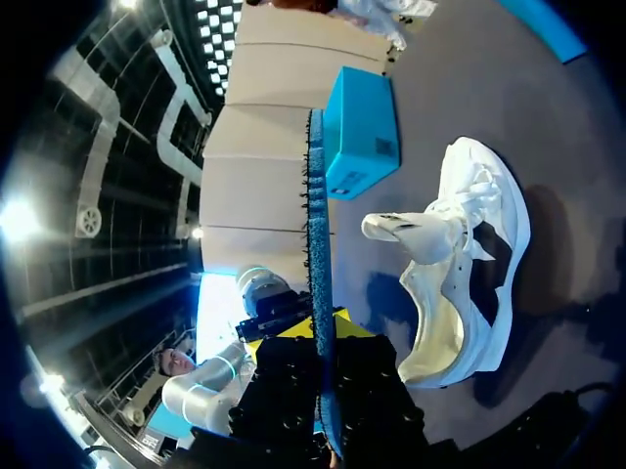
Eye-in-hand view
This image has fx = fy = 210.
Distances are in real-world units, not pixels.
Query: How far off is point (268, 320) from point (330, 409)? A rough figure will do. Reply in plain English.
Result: Point (330, 409) and point (268, 320) are 0.19 m apart.
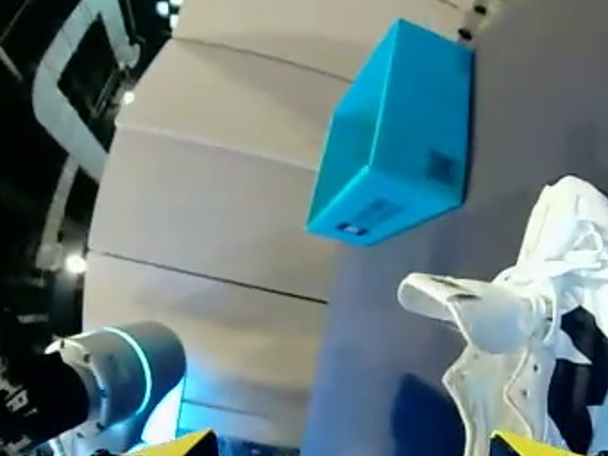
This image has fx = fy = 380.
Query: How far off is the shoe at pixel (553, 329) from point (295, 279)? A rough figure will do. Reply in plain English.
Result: Point (295, 279) and the shoe at pixel (553, 329) are 1.84 m apart.
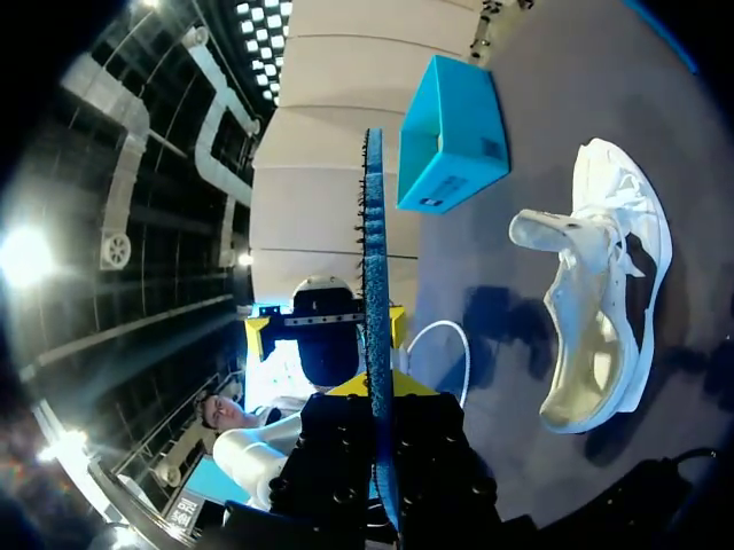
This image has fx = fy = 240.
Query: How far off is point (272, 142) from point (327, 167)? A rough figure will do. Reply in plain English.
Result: Point (327, 167) and point (272, 142) are 0.58 m apart.
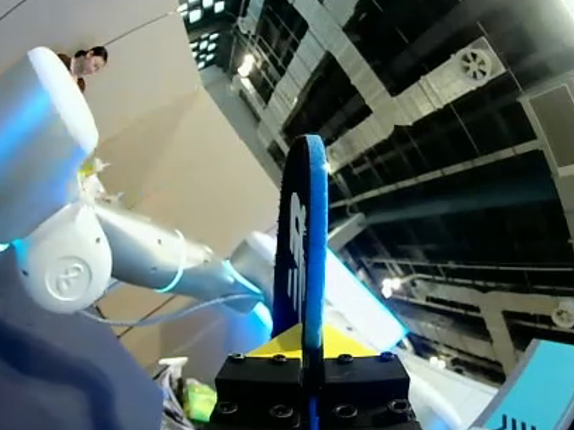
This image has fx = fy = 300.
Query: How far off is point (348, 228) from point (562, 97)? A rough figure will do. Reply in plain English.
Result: Point (562, 97) and point (348, 228) are 6.41 m apart.
